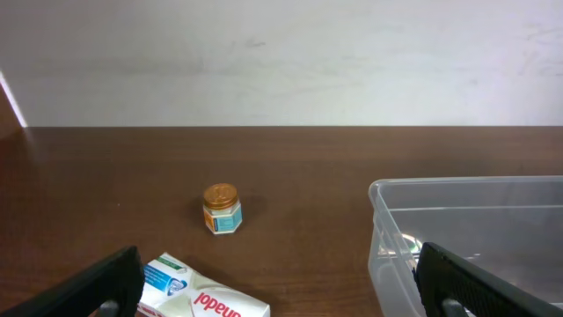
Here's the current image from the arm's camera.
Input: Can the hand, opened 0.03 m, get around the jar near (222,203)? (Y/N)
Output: N.
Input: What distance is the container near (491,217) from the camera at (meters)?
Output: 0.287 m.
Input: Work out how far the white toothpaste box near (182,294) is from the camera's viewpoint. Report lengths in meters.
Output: 0.238 m.
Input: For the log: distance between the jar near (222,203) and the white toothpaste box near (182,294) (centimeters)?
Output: 10.7 cm.
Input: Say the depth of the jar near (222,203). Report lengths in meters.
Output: 0.323 m.
